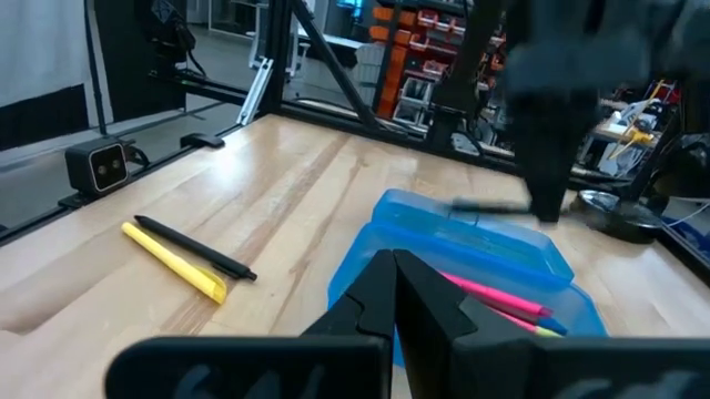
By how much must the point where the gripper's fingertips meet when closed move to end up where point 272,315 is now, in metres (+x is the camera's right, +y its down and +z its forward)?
(-0.077, 0.071, 0.172)

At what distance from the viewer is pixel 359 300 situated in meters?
0.071

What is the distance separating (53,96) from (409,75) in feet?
6.763

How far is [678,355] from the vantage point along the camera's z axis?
0.110 feet

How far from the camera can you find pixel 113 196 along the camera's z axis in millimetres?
373

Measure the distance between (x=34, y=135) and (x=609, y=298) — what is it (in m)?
2.542

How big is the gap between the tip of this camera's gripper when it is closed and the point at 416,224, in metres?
0.352

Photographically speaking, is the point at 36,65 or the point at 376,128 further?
the point at 36,65

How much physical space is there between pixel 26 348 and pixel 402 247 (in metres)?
0.292

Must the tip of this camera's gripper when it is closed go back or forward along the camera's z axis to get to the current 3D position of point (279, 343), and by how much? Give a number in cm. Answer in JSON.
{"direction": "back", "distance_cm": 7.3}

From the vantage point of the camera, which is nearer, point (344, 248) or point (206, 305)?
point (206, 305)

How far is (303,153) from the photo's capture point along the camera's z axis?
1.922 ft

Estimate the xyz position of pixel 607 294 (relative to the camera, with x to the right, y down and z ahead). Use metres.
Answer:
(0.283, 0.106, 0.401)

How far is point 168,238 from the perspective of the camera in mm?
330

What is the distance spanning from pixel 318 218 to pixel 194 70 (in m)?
0.566

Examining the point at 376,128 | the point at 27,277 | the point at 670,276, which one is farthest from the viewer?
the point at 376,128

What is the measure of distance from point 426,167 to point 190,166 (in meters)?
0.382

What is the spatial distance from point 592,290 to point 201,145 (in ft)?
1.785

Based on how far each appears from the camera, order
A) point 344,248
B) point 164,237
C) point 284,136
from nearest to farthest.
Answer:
point 164,237
point 344,248
point 284,136

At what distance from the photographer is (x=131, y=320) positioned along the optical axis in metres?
0.251

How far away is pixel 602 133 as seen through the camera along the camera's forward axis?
2.001 m

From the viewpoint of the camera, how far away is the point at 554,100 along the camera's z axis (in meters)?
0.160

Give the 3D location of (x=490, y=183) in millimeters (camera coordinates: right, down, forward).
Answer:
(238, -31, 637)

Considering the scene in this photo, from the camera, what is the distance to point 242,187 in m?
0.447

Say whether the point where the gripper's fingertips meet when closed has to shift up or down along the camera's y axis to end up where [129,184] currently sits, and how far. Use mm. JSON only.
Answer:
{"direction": "up", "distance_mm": 37}

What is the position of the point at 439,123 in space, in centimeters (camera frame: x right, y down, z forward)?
(16.5, -15.4, 71.4)

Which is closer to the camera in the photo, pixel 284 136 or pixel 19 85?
pixel 284 136
